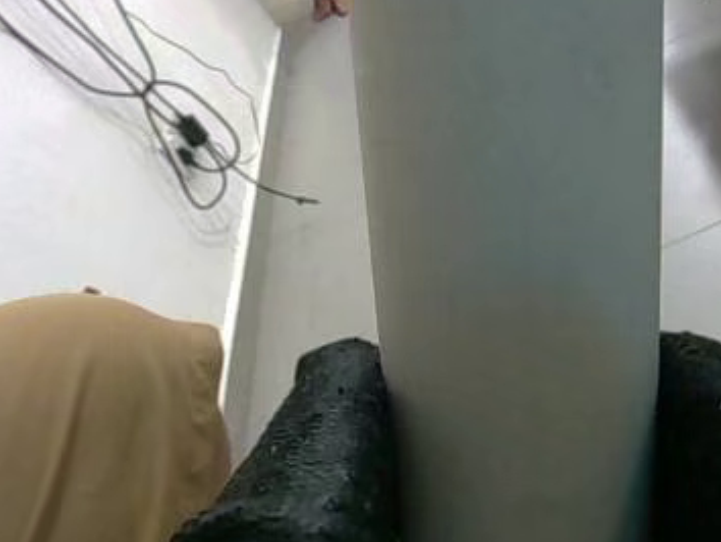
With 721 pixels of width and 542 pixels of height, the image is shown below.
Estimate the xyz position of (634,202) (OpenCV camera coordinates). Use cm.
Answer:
(2.5, -0.6, 7.4)

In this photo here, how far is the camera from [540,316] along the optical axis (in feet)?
0.24

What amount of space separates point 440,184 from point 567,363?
2.0cm

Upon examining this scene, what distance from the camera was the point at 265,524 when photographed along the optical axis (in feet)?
0.21

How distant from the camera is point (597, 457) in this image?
0.08 metres

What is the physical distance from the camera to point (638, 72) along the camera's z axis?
7.3 centimetres

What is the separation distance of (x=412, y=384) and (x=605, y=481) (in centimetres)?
2.1

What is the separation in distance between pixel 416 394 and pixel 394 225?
1.7 centimetres

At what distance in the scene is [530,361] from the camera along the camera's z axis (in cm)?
7.5

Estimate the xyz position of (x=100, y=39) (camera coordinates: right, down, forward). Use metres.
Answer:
(-0.476, -0.427, 1.624)

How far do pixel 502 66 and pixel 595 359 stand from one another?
2.8cm

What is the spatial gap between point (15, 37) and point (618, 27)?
1488 mm

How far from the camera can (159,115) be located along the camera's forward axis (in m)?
1.71

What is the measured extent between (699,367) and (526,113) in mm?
32

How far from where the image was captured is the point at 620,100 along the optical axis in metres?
0.07

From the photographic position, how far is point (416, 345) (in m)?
0.08

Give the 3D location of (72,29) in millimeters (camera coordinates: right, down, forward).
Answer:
(-504, -426, 1557)

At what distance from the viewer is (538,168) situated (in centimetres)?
7.2
